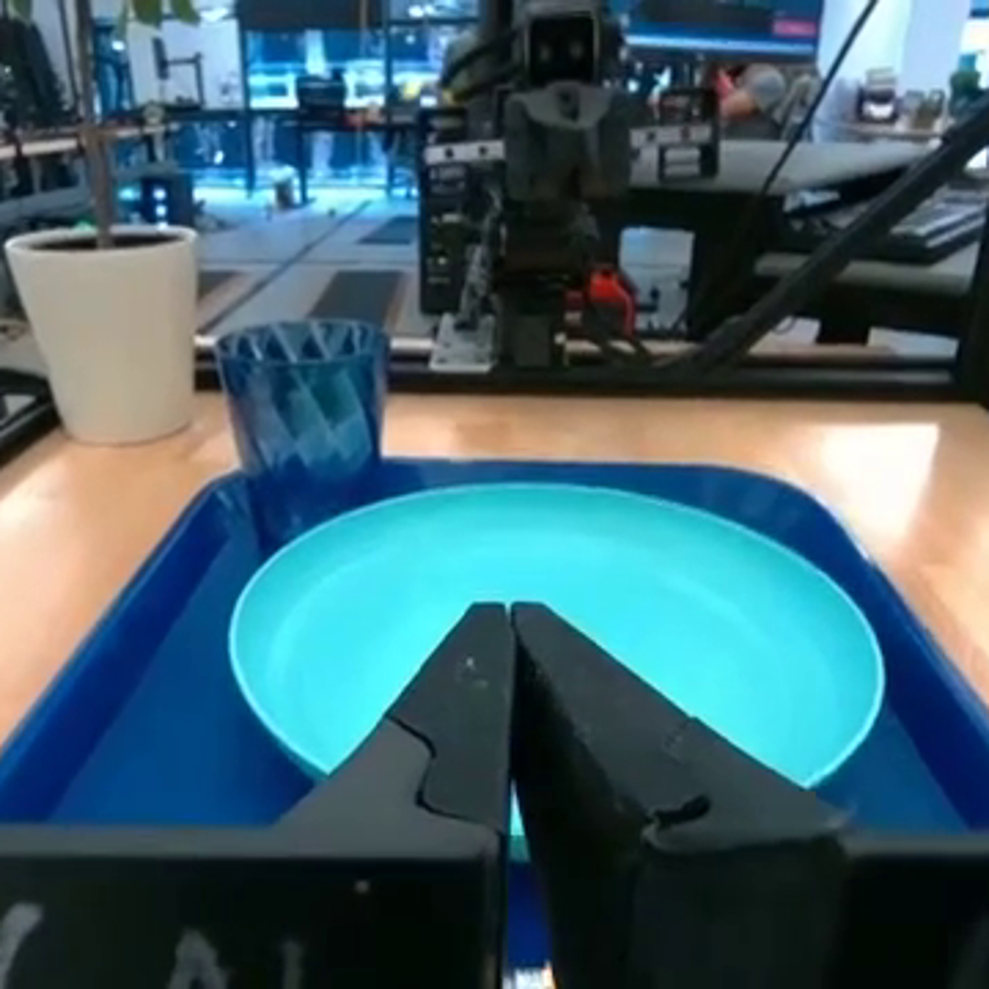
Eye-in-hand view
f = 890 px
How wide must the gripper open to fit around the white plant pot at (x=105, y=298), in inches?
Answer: It's about 4.1 in across.
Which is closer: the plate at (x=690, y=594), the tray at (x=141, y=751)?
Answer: Closer: the tray
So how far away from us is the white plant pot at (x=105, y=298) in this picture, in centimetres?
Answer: It's roughly 58.5 cm from the lens.
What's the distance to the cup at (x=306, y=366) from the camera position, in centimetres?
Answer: 43.7 cm from the camera.
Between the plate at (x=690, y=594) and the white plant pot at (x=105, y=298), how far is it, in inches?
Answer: My estimate is 16.4 in.
